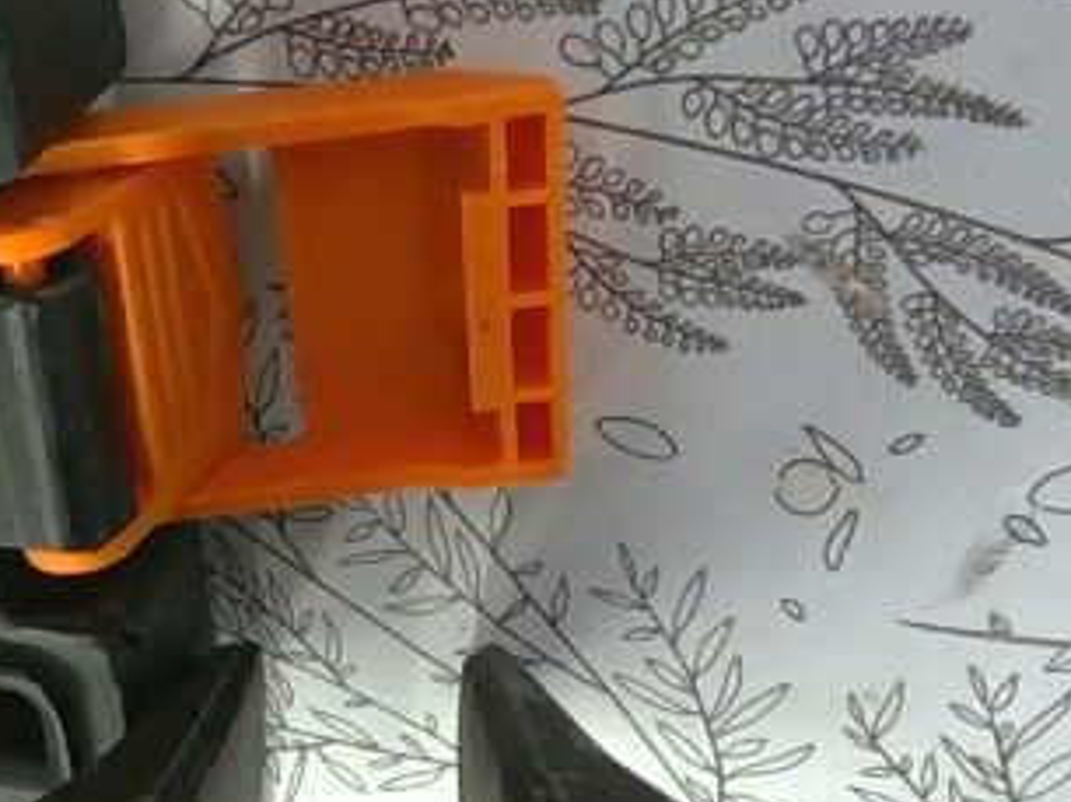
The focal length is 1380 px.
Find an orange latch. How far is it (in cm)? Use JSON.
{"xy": [414, 187], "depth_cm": 12.1}
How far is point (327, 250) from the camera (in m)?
0.125
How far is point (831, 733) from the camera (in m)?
0.142
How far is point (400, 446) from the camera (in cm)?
12.6
